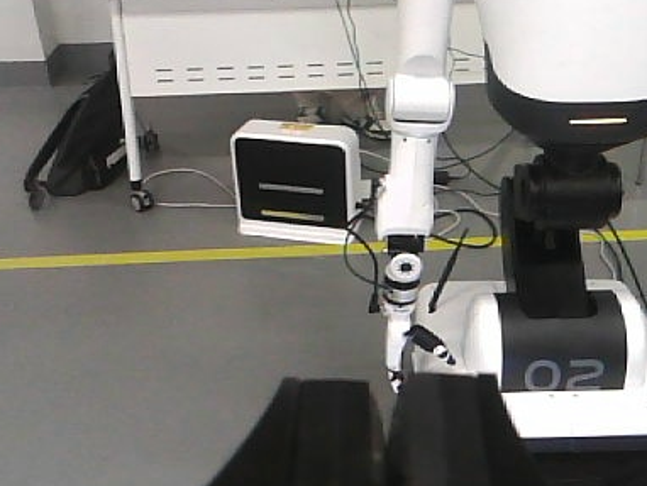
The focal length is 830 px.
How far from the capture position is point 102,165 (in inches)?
108.31

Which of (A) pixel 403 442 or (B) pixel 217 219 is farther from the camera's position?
(B) pixel 217 219

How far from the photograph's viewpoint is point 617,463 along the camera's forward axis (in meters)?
1.31

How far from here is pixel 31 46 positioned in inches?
141.41

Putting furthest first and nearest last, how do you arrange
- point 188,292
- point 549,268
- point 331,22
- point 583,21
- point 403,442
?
point 331,22 → point 188,292 → point 549,268 → point 583,21 → point 403,442

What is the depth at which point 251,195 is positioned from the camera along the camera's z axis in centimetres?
243.5

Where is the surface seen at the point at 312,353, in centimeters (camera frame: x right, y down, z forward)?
(-2.5, 25.8, 197.4)

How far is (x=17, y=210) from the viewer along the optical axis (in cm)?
269.6

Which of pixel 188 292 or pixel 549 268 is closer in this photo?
pixel 549 268

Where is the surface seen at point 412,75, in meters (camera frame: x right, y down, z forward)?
(0.125, -0.237, 1.164)

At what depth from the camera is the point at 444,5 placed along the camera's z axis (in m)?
1.12

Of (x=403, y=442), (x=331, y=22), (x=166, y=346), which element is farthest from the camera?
(x=331, y=22)

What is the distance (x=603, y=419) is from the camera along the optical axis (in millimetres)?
1322

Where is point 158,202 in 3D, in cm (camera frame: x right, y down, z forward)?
(-52.2, -13.0, 269.1)

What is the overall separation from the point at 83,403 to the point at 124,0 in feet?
4.03

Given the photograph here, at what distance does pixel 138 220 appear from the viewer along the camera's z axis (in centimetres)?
258.4

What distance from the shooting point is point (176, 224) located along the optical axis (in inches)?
100.77

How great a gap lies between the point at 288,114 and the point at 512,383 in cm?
211.1

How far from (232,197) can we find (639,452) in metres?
1.66

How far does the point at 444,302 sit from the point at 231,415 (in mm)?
538

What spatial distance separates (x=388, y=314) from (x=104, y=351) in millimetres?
930

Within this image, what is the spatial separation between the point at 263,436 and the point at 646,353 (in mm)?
1361

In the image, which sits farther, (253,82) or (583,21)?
(253,82)
